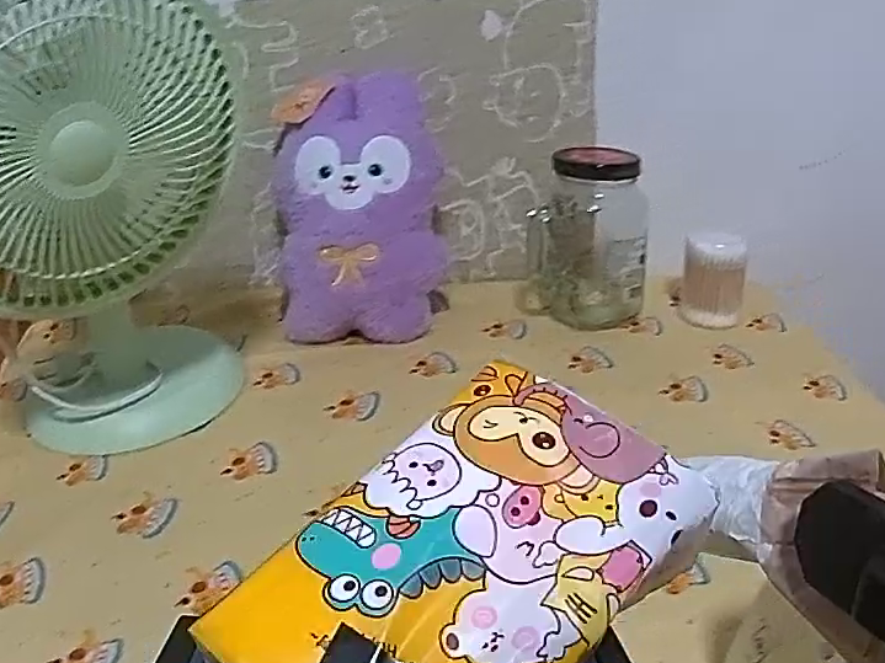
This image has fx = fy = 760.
Prompt: The green desk fan: which way does the purple plush toy have to move to get there, right or left?
Response: left

Prompt: Left or right: which way does the green desk fan travel to reach the yellow cartoon-print tissue pack in this shot?
Response: right

Prompt: in terms of distance from the camera, is the purple plush toy farther or closer than the yellow cartoon-print tissue pack?
Response: farther

